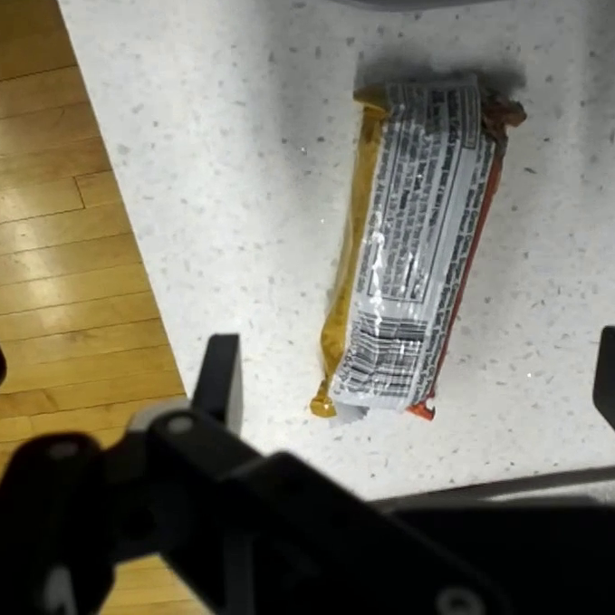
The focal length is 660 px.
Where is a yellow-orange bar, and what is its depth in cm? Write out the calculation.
Position in the image: (411, 253)
Endpoints: (396, 409), (443, 75)
Apparent span = √((443 − 396)² + (409 − 75)²) = 337 px
True span ≈ 11.2 cm
Distance from the camera = focal length × true span ÷ apparent span = 660 × 11.2 ÷ 337 = 21.9 cm
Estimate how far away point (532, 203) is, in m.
0.221
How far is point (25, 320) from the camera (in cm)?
127.7
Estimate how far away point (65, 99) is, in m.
1.080
